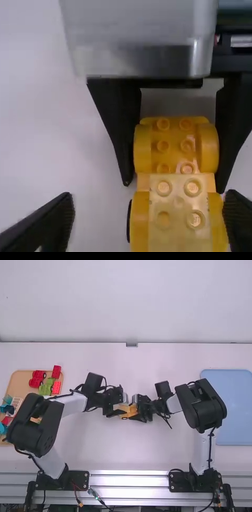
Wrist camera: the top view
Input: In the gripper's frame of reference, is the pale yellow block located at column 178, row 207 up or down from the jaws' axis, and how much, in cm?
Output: Down 1.4 cm.
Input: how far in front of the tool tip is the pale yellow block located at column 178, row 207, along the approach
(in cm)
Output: 0.9 cm.
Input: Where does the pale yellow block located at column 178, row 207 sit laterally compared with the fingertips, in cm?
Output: Right 1.6 cm.
